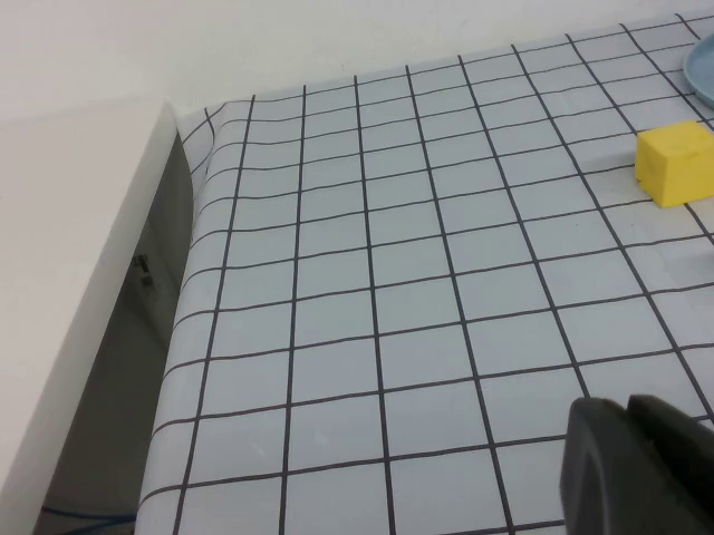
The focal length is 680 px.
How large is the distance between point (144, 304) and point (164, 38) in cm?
28.1

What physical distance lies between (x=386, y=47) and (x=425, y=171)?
8.88 inches

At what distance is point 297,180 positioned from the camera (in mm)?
570

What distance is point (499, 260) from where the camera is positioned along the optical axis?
0.444 meters

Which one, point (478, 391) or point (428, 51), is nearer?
point (478, 391)

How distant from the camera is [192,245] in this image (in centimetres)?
52.1

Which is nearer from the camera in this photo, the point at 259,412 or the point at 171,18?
the point at 259,412

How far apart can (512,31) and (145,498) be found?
576mm

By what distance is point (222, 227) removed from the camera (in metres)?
0.530

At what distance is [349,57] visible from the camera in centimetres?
71.4

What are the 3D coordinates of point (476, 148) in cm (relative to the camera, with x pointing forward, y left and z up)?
(55.9, -9.7, 10.4)

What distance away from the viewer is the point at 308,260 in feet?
1.577

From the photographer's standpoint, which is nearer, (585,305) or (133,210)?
(585,305)

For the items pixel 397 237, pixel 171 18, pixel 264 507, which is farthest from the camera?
pixel 171 18

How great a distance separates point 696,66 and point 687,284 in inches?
11.39

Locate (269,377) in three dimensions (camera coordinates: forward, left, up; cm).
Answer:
(39.7, 5.3, -6.0)

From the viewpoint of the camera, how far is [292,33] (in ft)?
2.284

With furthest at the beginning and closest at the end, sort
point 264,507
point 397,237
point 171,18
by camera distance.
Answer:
point 171,18 > point 397,237 > point 264,507

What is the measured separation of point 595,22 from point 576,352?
0.464 meters

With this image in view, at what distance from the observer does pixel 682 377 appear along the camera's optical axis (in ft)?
1.144

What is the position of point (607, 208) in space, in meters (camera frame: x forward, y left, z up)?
(0.465, -0.169, 0.045)

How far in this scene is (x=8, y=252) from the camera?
1.725 feet

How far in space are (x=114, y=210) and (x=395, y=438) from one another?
32.6cm
